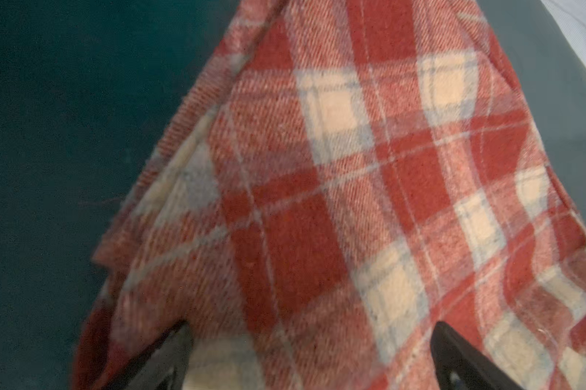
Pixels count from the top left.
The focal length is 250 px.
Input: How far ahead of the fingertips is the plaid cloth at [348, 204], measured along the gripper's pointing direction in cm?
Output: about 4.6 cm
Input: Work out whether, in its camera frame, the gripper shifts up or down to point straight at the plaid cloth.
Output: up
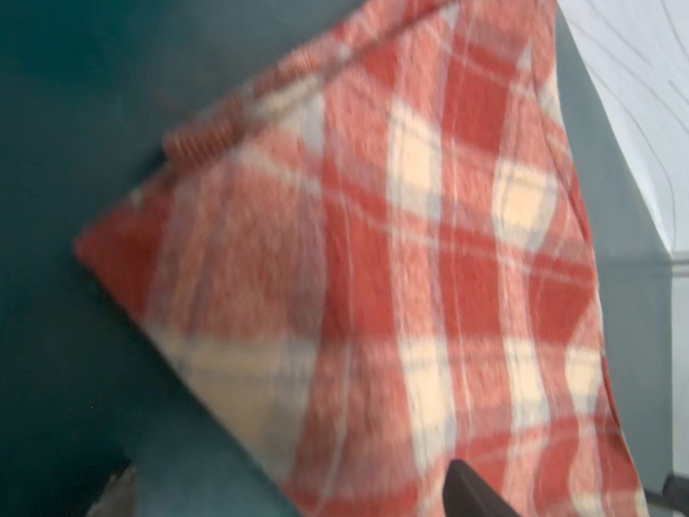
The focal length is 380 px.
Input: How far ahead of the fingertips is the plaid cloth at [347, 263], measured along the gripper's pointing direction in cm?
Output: about 5.2 cm
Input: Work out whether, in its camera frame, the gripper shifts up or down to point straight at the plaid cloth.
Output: up
